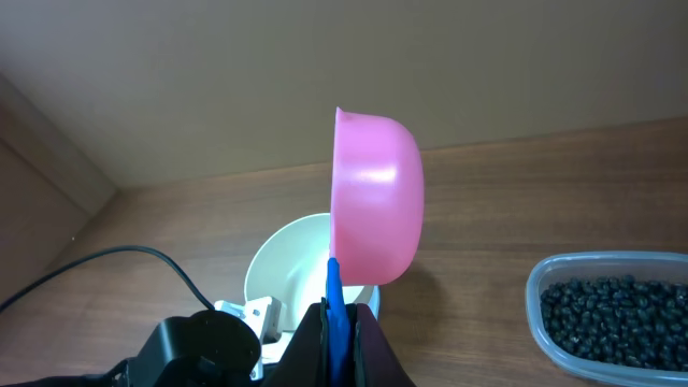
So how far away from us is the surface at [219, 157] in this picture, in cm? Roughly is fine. About 81 centimeters.
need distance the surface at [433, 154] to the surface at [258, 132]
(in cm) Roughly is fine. About 36 centimeters.
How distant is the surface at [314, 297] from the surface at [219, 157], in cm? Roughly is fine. About 48 centimeters.
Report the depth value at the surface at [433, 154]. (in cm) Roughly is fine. About 64 centimeters.
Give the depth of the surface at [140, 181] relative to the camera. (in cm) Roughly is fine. About 95 centimeters.
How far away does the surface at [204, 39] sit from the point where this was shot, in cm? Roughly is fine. About 60 centimeters.
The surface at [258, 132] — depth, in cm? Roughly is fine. About 73 centimeters.
